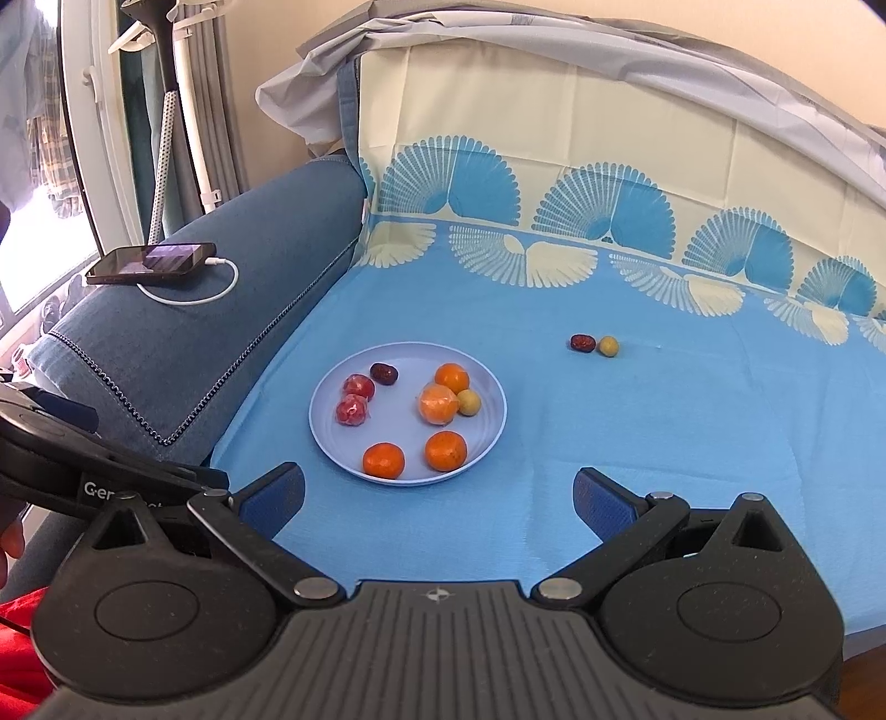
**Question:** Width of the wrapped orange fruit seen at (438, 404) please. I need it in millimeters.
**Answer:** 40 mm

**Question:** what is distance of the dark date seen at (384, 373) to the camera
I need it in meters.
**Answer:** 0.460 m

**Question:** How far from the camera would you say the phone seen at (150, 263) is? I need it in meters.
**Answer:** 0.364 m

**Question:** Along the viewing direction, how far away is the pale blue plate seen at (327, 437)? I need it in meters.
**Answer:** 0.403 m

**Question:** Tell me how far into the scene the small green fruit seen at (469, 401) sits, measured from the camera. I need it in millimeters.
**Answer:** 423 mm

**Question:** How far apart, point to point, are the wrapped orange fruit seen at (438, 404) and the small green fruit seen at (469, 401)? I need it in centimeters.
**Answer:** 3.5 cm

